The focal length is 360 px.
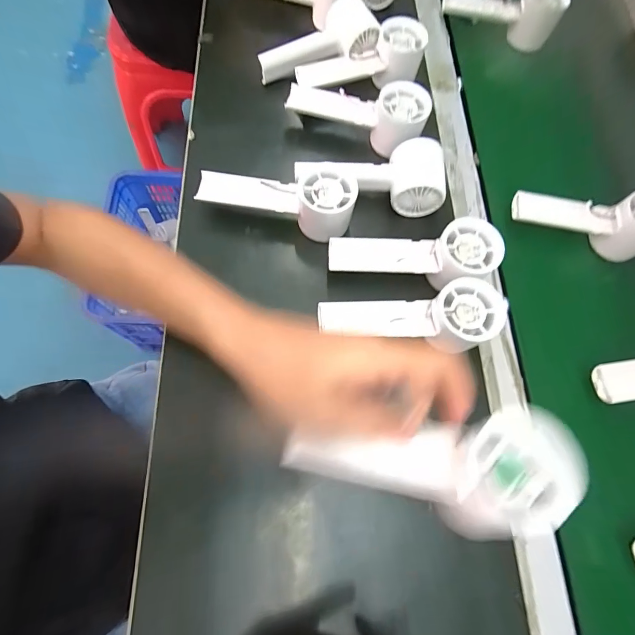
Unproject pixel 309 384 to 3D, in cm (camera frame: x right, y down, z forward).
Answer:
(-0.4, 3.6, 19.6)

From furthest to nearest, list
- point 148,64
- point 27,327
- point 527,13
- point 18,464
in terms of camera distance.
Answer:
point 148,64
point 27,327
point 527,13
point 18,464

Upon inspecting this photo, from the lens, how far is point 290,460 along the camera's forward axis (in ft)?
0.67

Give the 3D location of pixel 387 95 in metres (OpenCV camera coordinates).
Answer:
(0.077, -0.244, 0.393)

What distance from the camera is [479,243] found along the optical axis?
342 millimetres

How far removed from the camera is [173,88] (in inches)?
35.51

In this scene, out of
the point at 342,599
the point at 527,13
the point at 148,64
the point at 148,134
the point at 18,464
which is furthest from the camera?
the point at 148,134

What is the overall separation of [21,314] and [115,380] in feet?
1.28

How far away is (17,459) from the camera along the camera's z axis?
1.345ft

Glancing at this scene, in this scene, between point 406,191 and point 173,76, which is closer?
point 406,191

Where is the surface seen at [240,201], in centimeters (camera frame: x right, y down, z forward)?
(-7.6, -11.5, 35.4)

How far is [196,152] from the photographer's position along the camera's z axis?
0.43 metres

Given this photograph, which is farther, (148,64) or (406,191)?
(148,64)

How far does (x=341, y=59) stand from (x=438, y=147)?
0.589ft

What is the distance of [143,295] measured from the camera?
26.2cm

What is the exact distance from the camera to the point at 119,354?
86.4 cm

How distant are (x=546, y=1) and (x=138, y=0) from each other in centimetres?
68.7

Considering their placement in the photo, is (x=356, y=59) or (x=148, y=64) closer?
(x=356, y=59)

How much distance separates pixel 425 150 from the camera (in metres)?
0.36

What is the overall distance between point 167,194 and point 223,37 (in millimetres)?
583

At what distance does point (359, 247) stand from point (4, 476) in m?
0.46

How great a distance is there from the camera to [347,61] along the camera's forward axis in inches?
16.96

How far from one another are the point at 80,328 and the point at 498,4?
3.176 feet
